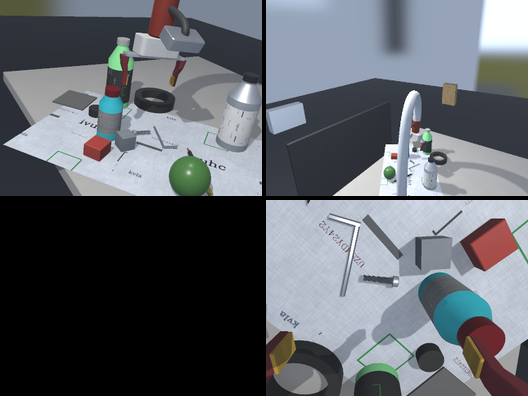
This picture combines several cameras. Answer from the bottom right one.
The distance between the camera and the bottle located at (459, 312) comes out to 151 mm.
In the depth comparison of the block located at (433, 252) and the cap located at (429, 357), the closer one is the block.
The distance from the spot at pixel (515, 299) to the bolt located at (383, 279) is 173 mm.
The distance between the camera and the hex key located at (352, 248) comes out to 200 mm.
